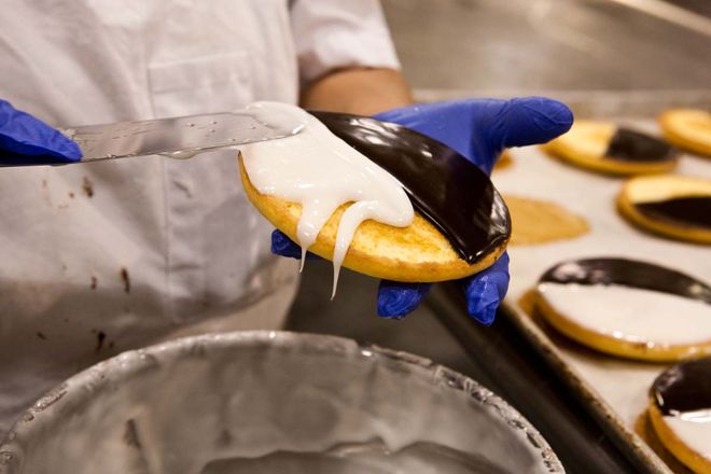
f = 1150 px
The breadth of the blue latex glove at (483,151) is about 12.3 cm.
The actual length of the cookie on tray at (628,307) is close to 10.8 cm.
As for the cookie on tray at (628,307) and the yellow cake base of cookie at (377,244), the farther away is the cookie on tray.
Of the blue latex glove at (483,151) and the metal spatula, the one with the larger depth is the blue latex glove.
